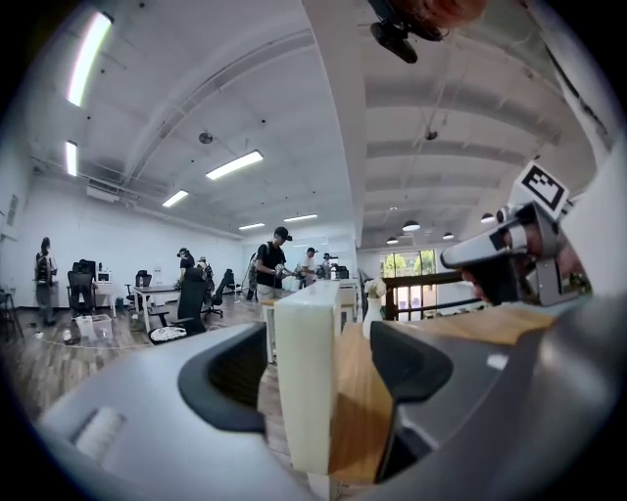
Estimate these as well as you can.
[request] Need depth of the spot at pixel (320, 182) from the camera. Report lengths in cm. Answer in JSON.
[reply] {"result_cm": 411.8}
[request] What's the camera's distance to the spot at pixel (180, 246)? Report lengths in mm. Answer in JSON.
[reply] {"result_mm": 3687}
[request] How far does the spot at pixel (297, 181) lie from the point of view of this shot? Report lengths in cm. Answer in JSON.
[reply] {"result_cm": 400.0}
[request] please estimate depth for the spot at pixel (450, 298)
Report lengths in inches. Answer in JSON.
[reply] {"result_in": 250.8}
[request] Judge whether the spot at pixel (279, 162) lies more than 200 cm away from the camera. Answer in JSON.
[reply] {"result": true}
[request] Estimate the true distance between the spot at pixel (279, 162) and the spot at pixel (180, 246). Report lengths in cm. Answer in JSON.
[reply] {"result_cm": 394.1}
